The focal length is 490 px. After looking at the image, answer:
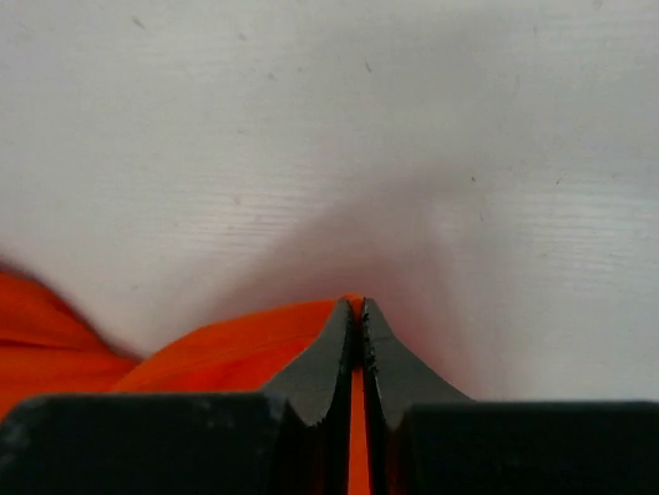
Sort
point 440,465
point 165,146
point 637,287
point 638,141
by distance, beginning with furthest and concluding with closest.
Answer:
point 165,146 > point 637,287 > point 638,141 > point 440,465

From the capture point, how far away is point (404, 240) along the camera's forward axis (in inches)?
9.01

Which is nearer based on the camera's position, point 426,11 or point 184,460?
point 184,460

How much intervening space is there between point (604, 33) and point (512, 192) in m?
0.070

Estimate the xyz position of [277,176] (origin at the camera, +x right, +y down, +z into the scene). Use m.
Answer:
(-0.024, -0.034, 0.234)

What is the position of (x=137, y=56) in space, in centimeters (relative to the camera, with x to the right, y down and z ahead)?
(-8.8, -8.8, 23.0)

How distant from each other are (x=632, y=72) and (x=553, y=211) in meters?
0.062

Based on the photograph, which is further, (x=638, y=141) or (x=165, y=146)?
(x=165, y=146)

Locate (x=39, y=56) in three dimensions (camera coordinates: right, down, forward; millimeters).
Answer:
(-140, -92, 243)

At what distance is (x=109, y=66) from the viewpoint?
0.235 metres

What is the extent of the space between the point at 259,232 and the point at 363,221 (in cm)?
5.3

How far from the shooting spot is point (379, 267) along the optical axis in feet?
0.779

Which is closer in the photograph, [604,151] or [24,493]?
[24,493]

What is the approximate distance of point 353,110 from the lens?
0.213 metres

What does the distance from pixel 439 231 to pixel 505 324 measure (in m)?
0.057

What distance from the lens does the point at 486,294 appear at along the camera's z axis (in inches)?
8.99

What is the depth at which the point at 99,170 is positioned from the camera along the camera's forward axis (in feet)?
0.846

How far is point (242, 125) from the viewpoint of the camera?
22.9cm

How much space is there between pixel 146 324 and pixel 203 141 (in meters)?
0.117

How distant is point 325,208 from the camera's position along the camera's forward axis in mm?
233

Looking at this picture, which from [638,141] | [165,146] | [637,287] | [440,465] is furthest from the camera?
[165,146]

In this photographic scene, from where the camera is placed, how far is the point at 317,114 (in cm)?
21.8

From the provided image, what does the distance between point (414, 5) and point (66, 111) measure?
177mm
